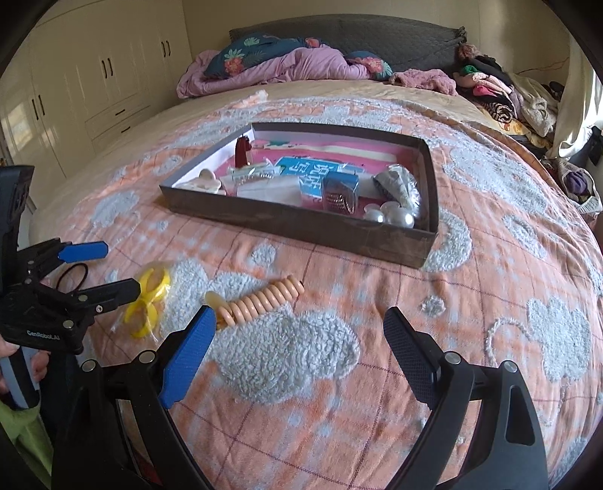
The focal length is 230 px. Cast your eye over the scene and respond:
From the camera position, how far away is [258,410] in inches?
4.74

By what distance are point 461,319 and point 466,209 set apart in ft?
0.477

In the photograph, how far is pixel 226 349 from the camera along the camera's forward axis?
0.152m

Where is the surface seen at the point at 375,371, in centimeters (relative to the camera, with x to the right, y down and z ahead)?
(5.0, 8.1, 13.1)

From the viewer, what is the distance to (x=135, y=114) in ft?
5.291

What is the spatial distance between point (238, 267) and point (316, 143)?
0.860ft

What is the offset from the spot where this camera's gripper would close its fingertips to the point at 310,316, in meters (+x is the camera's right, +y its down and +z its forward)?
(0.007, 0.014, 0.035)

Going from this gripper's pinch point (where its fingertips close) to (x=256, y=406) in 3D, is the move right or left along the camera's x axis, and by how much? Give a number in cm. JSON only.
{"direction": "left", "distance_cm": 2.9}

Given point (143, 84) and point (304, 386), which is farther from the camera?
point (143, 84)

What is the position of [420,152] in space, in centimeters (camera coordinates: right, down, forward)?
(18.0, -14.3, 29.1)

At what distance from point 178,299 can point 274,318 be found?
9.1cm

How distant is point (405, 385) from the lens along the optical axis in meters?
0.120

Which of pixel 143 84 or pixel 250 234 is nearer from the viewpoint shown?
pixel 250 234

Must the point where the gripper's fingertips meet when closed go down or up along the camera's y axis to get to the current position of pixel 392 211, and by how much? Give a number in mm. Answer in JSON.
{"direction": "up", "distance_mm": 66}

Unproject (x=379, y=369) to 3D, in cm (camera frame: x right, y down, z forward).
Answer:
(5.3, 8.0, 13.1)

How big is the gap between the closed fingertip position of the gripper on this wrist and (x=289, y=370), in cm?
4.7

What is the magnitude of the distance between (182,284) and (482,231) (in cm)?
30.6

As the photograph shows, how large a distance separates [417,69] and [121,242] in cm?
208.3

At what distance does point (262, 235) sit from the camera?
0.219 m

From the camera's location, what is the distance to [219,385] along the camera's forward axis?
133mm

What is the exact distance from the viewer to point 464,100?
0.850m

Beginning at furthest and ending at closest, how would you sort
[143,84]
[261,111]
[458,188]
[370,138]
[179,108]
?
[143,84] → [179,108] → [261,111] → [370,138] → [458,188]

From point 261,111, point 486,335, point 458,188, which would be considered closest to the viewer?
point 486,335

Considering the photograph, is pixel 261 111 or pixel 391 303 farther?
pixel 261 111

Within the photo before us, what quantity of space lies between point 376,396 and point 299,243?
14.2 centimetres

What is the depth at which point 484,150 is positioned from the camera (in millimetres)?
364

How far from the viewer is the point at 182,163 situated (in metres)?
0.370
